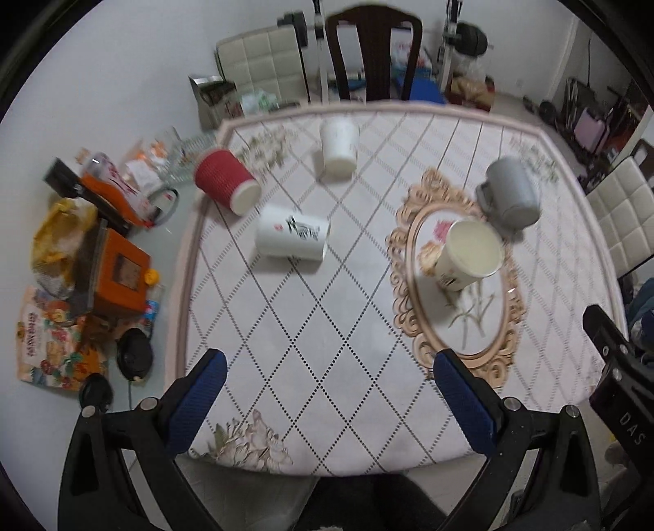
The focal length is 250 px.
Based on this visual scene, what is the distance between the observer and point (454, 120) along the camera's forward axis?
0.455 m

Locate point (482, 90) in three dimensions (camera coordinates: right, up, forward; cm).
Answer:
(121.0, 147.0, 127.8)

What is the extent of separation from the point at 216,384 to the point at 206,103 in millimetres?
1079

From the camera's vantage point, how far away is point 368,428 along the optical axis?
0.267m

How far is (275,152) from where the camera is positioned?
17.50 inches

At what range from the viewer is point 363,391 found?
0.285 m

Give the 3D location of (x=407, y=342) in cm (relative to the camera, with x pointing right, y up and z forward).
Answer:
(10.1, -8.4, 30.2)

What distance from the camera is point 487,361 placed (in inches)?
10.98

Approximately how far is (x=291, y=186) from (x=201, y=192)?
0.186 meters

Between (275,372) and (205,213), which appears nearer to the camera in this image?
(275,372)

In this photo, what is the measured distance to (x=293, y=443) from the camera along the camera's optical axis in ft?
0.874

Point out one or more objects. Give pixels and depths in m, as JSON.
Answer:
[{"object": "red ribbed cup", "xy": [227, 182], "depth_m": 0.345}, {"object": "white printed cup", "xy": [292, 237], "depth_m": 0.306}, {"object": "grey mug", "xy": [509, 194], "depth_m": 0.300}, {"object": "plain white cup", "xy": [338, 147], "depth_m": 0.360}]

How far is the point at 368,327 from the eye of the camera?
0.314 meters

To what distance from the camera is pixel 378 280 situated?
33.5 centimetres

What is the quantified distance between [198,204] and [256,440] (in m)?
0.410

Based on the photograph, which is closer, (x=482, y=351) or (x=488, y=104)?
(x=482, y=351)

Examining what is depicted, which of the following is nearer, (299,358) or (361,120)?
(299,358)

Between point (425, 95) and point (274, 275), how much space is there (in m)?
1.659
